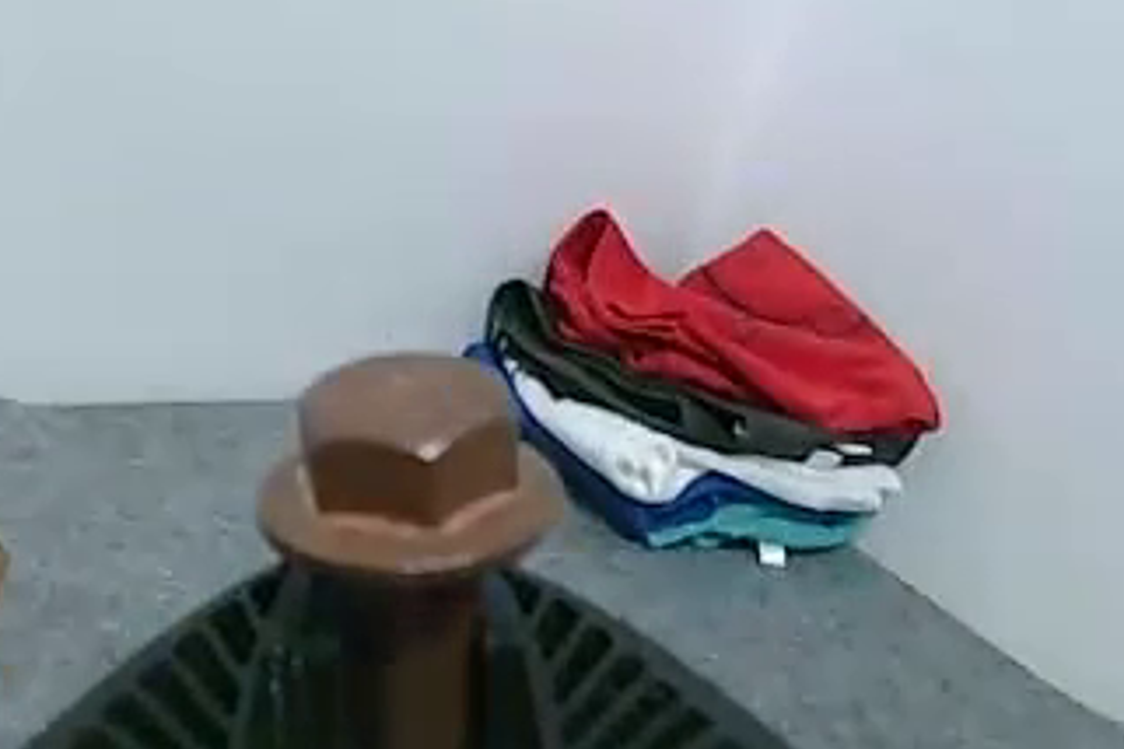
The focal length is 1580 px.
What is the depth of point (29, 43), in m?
0.54
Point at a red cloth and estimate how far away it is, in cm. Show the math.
Position in the image: (754, 327)
Edge pixels: (551, 255), (917, 365)
Size in the image = sqrt((917 - 551)^2 + (365 - 255)^2) = 382 px
Real size: about 18.5 cm
Depth = focal length * real size / size in the image = 1580 * 18.5 / 382 = 76.5 cm
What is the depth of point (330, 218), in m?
0.67
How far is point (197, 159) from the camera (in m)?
0.61
